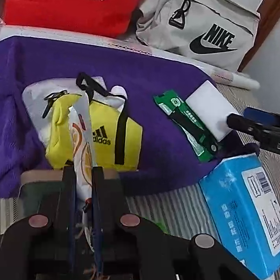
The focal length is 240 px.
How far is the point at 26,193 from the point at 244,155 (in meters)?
0.269

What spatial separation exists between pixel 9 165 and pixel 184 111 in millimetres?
274

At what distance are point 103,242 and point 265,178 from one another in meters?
0.295

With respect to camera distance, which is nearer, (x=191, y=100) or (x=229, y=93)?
(x=191, y=100)

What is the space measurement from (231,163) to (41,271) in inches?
10.26

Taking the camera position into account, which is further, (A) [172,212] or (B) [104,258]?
(A) [172,212]

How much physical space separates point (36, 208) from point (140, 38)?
0.412 meters

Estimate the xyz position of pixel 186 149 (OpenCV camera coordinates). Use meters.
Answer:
(0.066, 0.015, 0.338)

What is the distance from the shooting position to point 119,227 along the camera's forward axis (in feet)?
0.243

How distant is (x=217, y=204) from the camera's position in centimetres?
28.8

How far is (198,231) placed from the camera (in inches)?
10.85

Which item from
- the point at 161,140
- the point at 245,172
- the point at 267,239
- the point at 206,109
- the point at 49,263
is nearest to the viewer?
the point at 49,263

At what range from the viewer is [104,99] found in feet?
0.806

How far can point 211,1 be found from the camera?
1.389ft

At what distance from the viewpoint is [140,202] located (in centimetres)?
26.1

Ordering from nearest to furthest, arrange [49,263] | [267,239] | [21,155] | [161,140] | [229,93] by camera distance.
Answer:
[49,263] → [21,155] → [267,239] → [161,140] → [229,93]

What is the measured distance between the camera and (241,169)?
0.926ft

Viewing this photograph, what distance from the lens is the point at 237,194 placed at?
26.3cm

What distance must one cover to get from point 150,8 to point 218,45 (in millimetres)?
171

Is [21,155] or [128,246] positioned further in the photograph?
[21,155]

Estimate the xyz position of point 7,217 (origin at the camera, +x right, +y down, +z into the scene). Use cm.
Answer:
(-11.2, 7.3, 18.2)

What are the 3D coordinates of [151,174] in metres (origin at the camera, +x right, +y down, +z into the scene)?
(0.012, 0.035, 0.240)

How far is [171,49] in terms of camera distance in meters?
0.449
